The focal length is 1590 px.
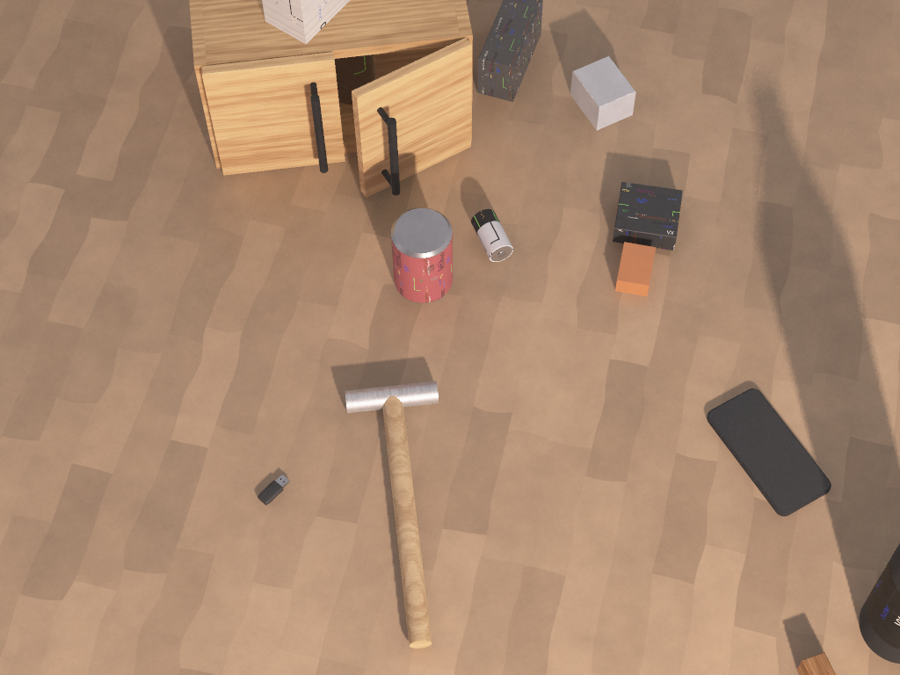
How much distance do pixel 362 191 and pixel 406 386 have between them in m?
0.31

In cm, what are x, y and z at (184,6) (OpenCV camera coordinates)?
(-37.5, -46.7, 225.0)

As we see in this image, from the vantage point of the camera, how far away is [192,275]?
201.9cm

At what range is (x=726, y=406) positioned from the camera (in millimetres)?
1908

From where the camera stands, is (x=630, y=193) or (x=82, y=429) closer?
(x=82, y=429)

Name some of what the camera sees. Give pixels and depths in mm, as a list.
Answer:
- plug (272, 489): 1856 mm

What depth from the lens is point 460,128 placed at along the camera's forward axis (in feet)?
6.79

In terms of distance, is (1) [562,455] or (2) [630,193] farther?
(2) [630,193]

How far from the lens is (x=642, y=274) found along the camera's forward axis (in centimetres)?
198.4

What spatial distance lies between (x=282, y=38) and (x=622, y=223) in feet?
1.58

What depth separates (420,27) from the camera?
1956 millimetres

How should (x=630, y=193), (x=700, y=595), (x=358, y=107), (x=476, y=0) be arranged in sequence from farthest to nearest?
(x=476, y=0)
(x=630, y=193)
(x=358, y=107)
(x=700, y=595)

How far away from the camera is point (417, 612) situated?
5.774ft

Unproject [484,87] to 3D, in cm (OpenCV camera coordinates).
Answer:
(4.7, -33.7, 215.1)

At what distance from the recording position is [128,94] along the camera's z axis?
2.17 metres

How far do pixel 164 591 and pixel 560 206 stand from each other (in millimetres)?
704

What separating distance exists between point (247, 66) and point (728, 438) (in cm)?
72.8

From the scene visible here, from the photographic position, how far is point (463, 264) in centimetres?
202.5
